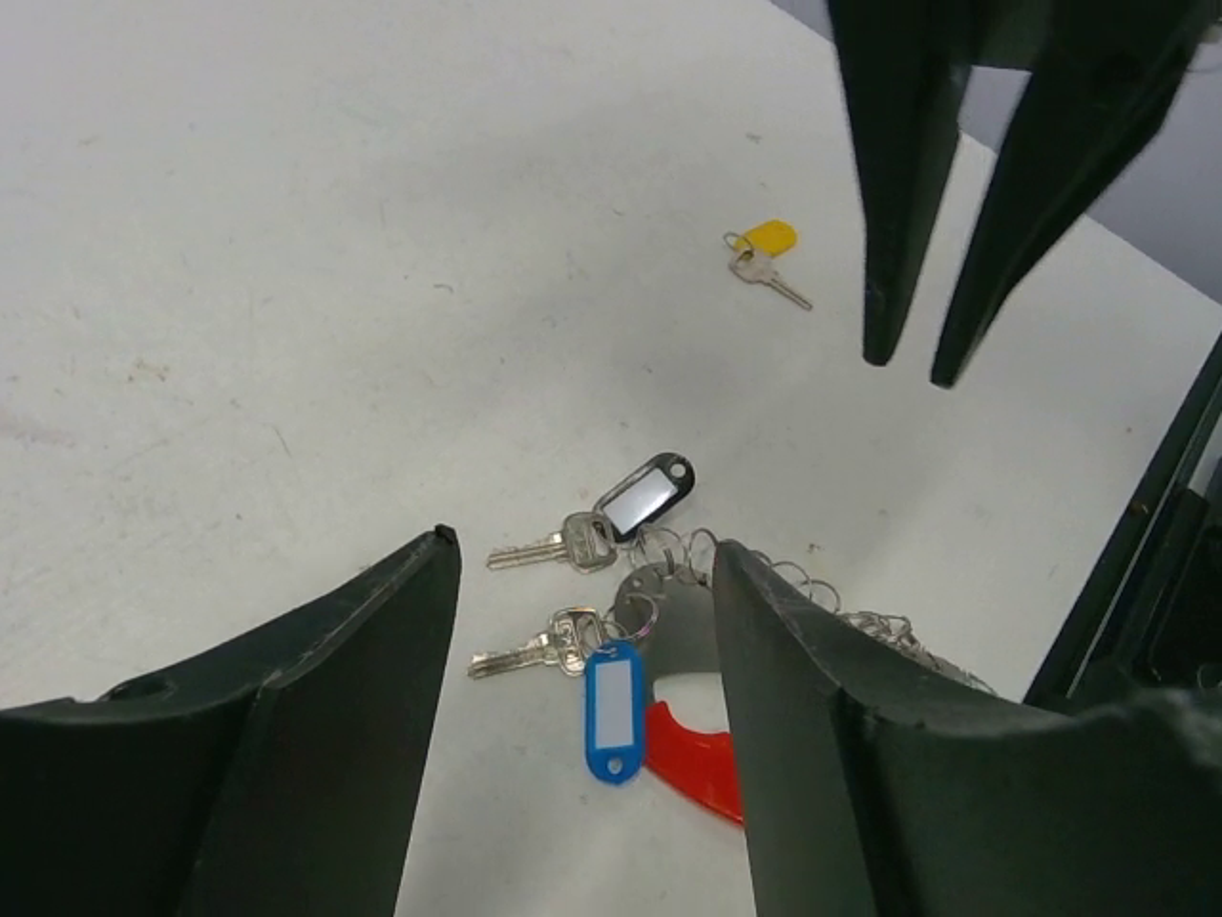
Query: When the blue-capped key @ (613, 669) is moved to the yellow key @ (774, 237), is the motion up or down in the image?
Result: Up
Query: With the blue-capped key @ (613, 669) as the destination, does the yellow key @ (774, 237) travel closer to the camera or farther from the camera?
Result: Closer
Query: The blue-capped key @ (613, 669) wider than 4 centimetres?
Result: No
